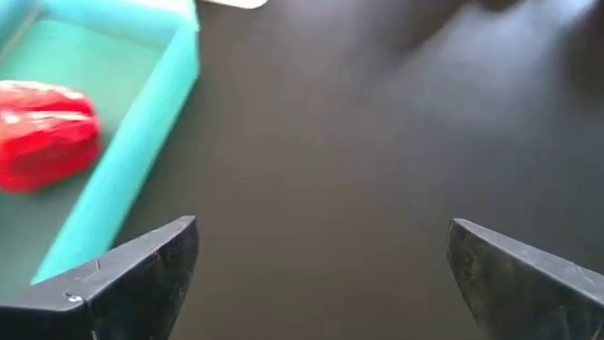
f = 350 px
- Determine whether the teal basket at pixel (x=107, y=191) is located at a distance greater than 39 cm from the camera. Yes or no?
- no
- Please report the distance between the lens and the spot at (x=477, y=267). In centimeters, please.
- about 9 cm
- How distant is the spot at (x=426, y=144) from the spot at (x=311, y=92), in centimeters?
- about 11 cm
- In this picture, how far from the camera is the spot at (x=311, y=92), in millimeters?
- about 309 mm
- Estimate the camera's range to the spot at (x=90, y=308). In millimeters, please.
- about 58 mm
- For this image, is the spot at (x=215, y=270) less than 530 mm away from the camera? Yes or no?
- yes
